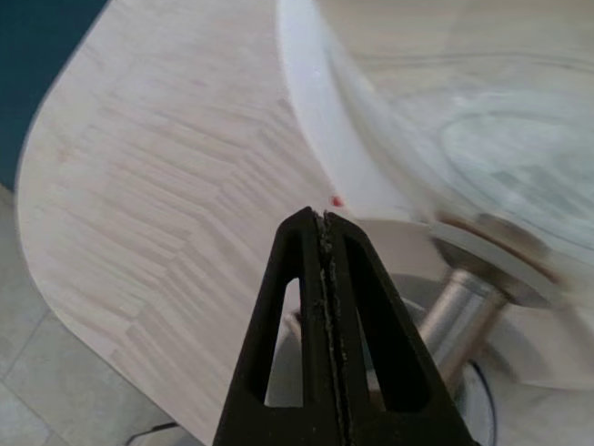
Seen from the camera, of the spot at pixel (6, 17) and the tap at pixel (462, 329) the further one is the spot at pixel (6, 17).
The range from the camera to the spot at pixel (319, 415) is 8.0 cm.
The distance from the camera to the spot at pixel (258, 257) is 40.0 cm.
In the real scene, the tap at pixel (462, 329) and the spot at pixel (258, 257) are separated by 27.7 cm, point to point.
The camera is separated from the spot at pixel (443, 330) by 12.9 cm.
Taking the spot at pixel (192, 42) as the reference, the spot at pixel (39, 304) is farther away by 92.1 cm.
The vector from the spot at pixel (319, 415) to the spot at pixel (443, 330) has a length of 5.7 cm.
